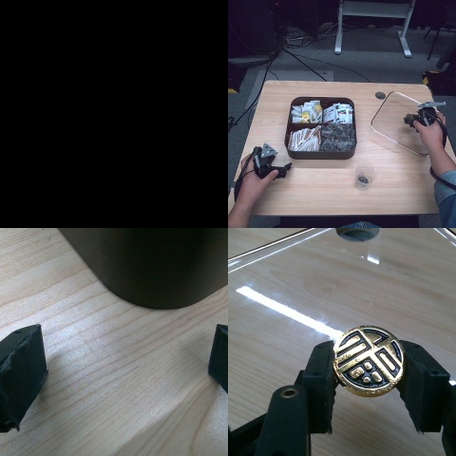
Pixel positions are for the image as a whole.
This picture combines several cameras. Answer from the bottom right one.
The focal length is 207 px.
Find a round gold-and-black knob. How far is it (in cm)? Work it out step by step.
Location: (369, 360)
Endpoints: (368, 326), (368, 396)
Apparent size = 396 - 326 = 70 px
Physical size: about 3.1 cm
Distance from the camera = focal length * physical size / apparent size = 207 * 3.1 / 70 = 9.2 cm
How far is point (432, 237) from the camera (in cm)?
22.7
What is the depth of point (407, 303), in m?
0.18
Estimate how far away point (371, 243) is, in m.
0.22
